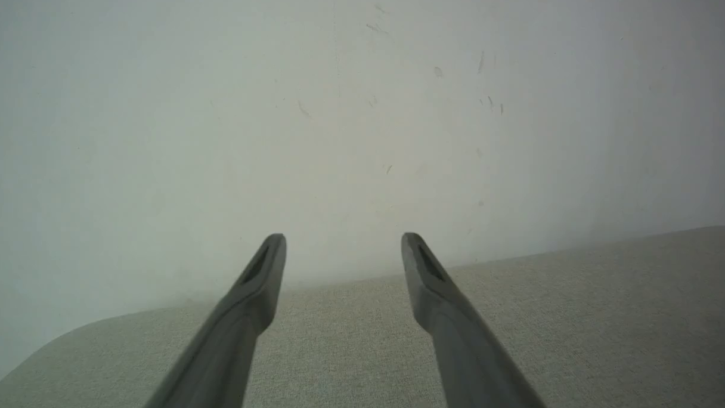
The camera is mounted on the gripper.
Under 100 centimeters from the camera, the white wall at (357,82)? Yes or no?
Yes
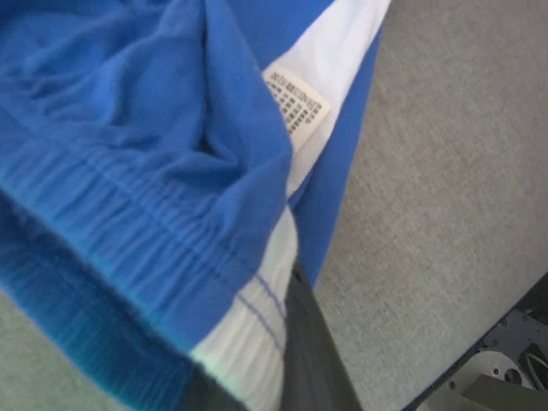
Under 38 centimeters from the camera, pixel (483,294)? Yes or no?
Yes
